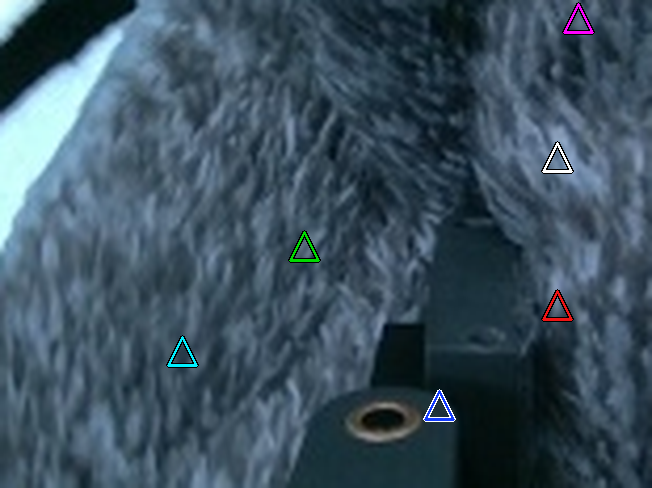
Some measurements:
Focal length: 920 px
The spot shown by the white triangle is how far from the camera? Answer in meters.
About 0.080 m.
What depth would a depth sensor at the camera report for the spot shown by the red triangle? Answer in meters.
About 0.079 m.
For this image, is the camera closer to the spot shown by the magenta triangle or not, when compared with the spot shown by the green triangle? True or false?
True.
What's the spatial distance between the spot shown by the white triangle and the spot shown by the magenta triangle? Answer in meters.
About 0.012 m.
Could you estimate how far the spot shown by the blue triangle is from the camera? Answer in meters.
About 0.072 m.
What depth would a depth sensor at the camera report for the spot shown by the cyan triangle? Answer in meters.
About 0.101 m.
